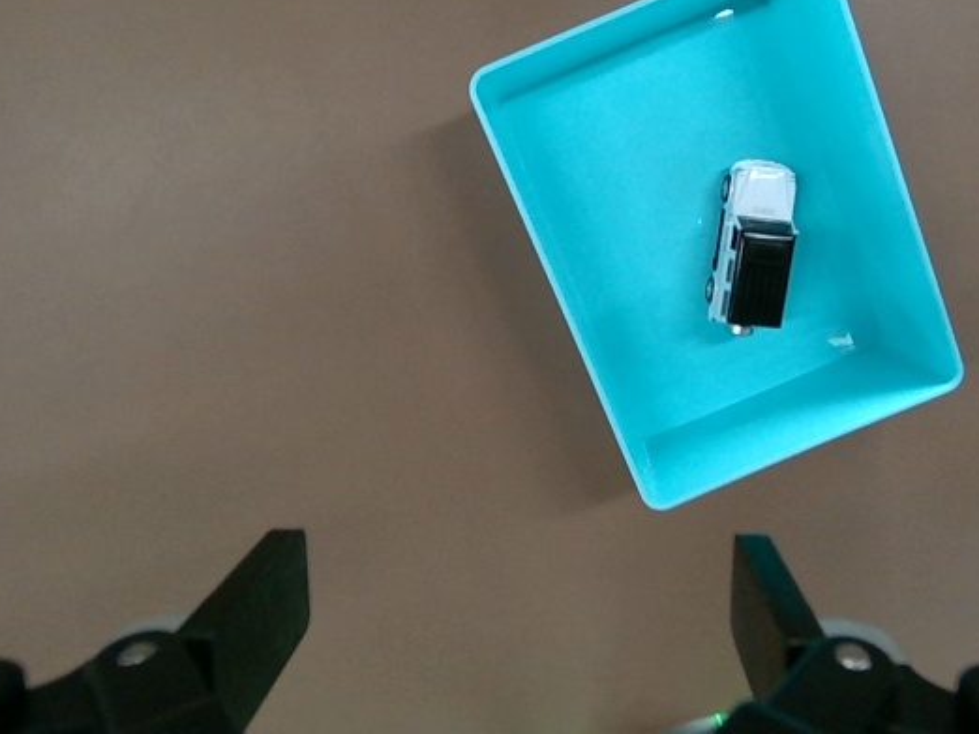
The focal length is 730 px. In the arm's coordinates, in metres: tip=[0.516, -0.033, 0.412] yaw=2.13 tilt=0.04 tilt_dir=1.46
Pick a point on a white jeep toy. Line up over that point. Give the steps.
White jeep toy: at (753, 269)
Going straight down, the gripper lands at: (537, 286)
Gap right in the picture ≈ 0.158 m
Gap up in the picture ≈ 0.018 m
Picture right, in the arm's axes = (cos(yaw), sin(yaw)) = (cos(2.13), sin(2.13)) = (-0.531, 0.848)
Picture up, in the arm's axes = (-sin(yaw), cos(yaw)) = (-0.848, -0.531)
Move = gap right × picture right + gap up × picture up = 0.158 × (-0.531, 0.848) + 0.018 × (-0.848, -0.531) = (-0.099, 0.124) m
New position = tip + move = (0.516, -0.033) + (-0.099, 0.124) = (0.417, 0.091) m
Length of the move = √((-0.099)² + 0.124²) = 0.159 m
Lined up to begin with (within 0.02 m)? 0.159 ≥ 0.02, so no
